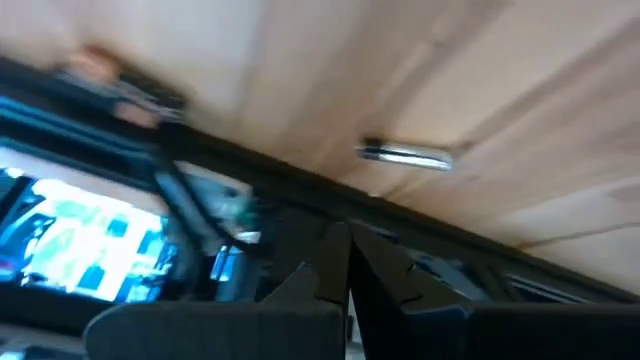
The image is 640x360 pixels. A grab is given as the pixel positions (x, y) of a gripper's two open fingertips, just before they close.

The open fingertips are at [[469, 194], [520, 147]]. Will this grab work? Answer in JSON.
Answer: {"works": false, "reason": "misses"}

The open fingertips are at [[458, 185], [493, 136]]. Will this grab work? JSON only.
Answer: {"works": false, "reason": "misses"}

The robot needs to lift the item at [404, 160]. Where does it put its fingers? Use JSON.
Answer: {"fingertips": [[399, 168], [415, 136]]}

